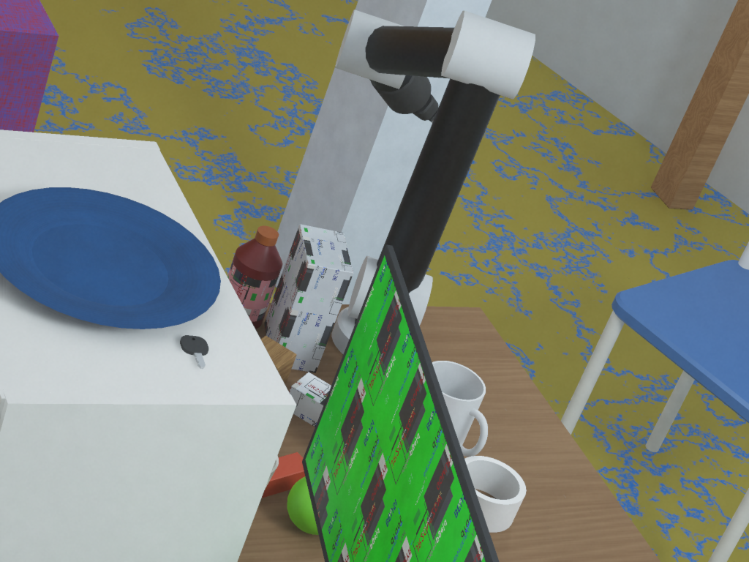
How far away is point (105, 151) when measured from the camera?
1.911 m

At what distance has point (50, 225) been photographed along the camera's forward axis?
1755 mm

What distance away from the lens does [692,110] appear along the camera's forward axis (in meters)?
4.673

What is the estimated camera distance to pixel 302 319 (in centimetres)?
248.4

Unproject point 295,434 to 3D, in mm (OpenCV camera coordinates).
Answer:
(-102, 199, 2410)

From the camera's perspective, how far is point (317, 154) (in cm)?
369.4

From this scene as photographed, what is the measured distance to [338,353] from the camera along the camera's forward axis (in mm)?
2597

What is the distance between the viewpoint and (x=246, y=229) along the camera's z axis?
3994 mm

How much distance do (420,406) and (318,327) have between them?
2.220ft

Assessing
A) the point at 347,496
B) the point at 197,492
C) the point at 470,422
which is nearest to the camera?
the point at 197,492

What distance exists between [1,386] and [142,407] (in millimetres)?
121

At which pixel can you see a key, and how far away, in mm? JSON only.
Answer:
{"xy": [195, 347], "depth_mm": 1668}

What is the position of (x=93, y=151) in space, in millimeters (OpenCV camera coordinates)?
(-287, -132, 1904)

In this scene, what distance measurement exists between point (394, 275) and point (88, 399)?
0.492 meters

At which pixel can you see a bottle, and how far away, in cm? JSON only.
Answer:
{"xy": [256, 273], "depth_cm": 252.0}

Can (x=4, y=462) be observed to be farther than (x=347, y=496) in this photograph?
No

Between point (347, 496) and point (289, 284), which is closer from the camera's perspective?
point (347, 496)

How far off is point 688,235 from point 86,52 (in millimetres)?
1551

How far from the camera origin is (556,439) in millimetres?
2595
